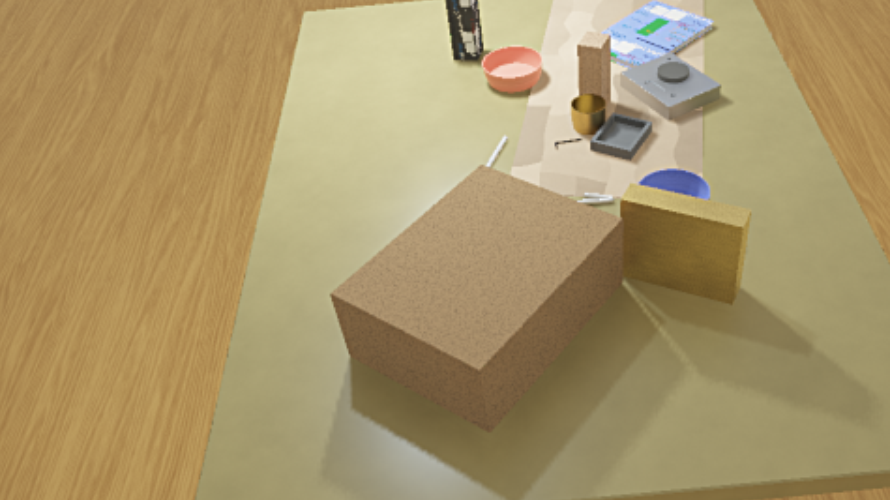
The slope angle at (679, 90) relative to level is 4 deg.
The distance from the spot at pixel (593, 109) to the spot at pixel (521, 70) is 6.4in.
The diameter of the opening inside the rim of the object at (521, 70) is 3.3in.
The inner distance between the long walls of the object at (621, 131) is 1.8in.
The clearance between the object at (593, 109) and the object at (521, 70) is 3.9in.
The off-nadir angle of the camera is 49 deg.
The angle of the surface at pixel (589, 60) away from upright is 0 deg.
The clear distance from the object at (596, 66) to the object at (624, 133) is 0.9in.
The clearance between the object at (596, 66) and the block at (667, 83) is 1.3in.
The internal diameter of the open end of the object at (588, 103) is 1.8in.
